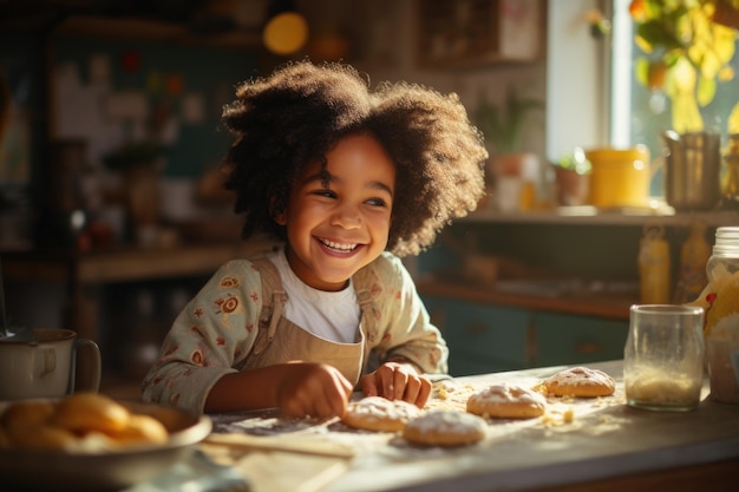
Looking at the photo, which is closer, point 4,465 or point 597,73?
point 4,465

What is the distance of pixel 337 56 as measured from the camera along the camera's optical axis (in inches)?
172

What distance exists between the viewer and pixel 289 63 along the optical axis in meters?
2.01

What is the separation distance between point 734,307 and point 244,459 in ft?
2.59

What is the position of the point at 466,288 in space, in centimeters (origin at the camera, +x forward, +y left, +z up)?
(324, -33, -14)

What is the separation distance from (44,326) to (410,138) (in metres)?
2.96

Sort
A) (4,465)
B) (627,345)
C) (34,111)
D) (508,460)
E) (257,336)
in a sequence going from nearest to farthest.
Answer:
1. (4,465)
2. (508,460)
3. (627,345)
4. (257,336)
5. (34,111)

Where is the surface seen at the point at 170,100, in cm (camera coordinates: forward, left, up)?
(475, 99, 72)

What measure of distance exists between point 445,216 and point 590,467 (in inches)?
35.3

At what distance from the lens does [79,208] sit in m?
4.27

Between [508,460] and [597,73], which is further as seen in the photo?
[597,73]

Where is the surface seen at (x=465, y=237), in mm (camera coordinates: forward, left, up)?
(3607, -363, 31)

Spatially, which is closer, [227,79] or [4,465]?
[4,465]

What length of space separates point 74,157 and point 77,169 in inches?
2.1

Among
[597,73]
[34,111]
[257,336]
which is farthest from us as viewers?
[34,111]

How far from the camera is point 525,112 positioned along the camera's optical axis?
3.61 metres

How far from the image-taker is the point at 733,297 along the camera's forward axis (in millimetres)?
1415

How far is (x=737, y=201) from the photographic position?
2557mm

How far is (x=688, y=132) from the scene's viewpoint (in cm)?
269

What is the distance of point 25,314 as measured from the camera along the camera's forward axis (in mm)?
4191

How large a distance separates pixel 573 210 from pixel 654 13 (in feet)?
2.21

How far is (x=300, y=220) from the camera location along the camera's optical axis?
63.5 inches

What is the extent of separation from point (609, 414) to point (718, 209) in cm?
158
